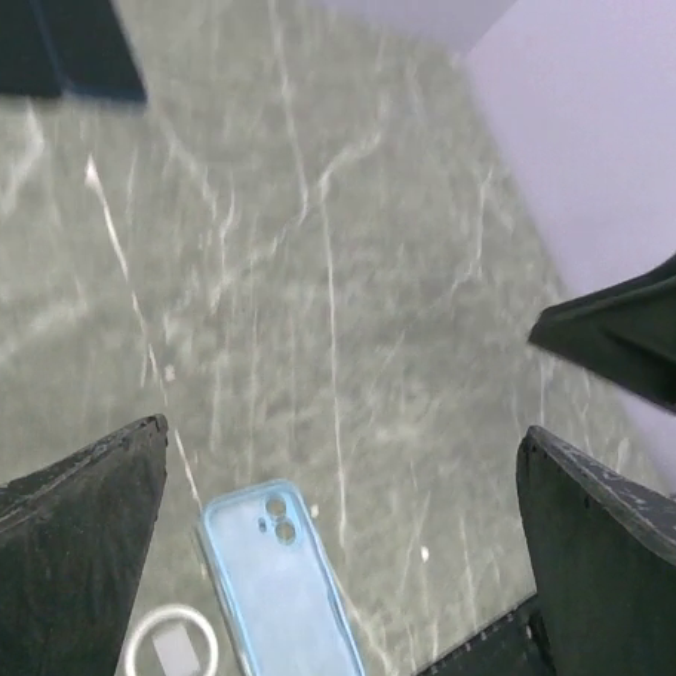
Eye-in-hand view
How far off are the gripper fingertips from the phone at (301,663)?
317 millimetres

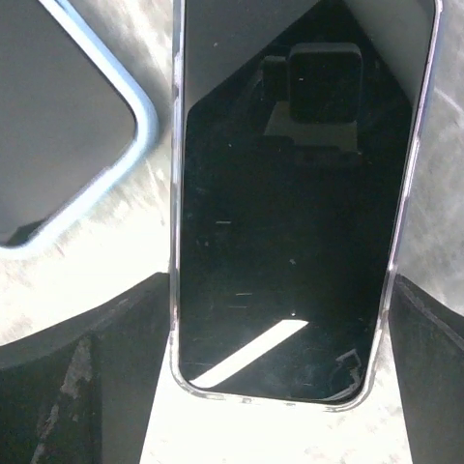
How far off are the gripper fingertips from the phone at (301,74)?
70 millimetres

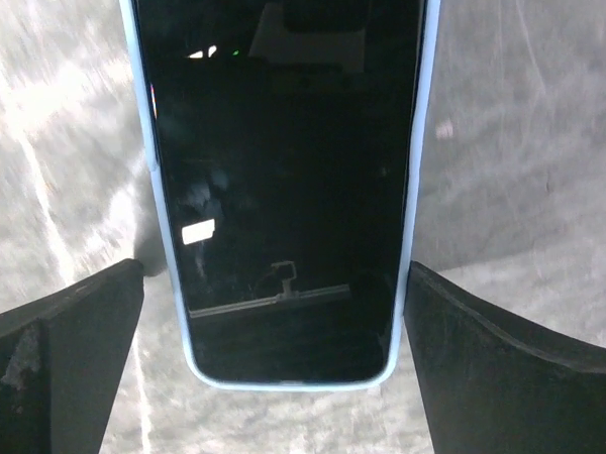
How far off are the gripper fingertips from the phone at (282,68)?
66 millimetres

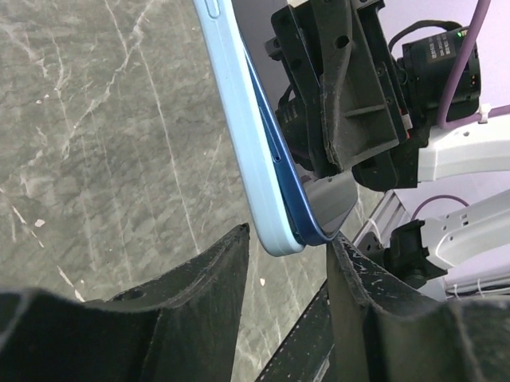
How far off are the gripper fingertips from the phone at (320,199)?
25 millimetres

